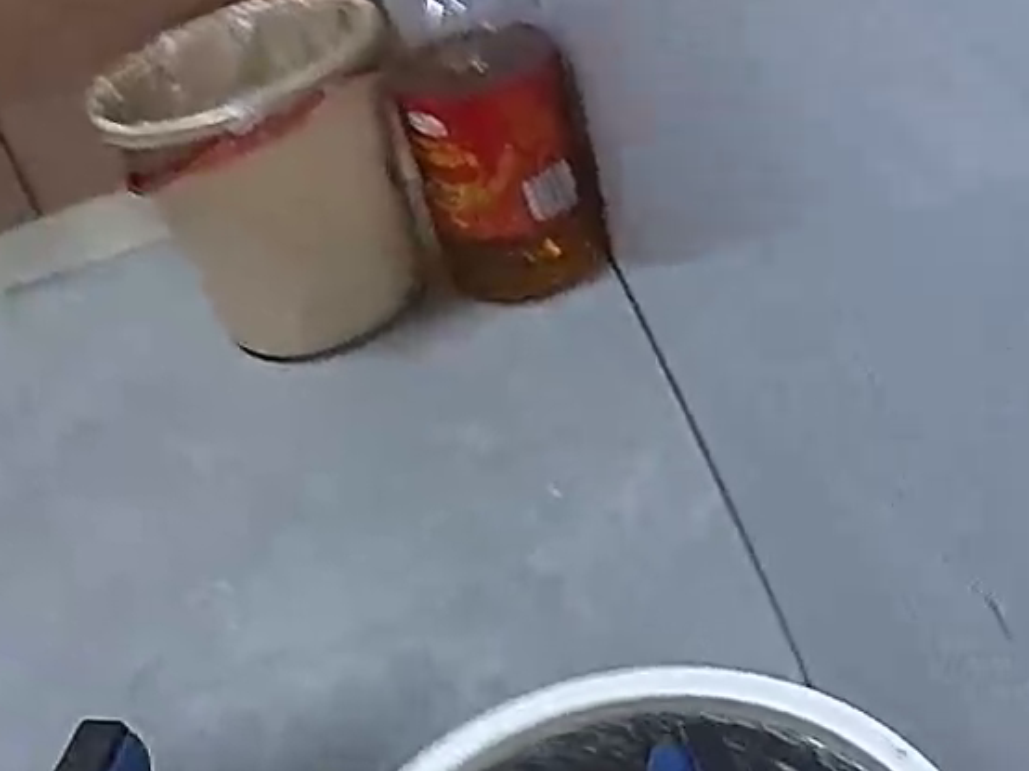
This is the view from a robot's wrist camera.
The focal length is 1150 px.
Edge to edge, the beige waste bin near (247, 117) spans 22.2 cm.
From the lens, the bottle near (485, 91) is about 94.2 cm away.
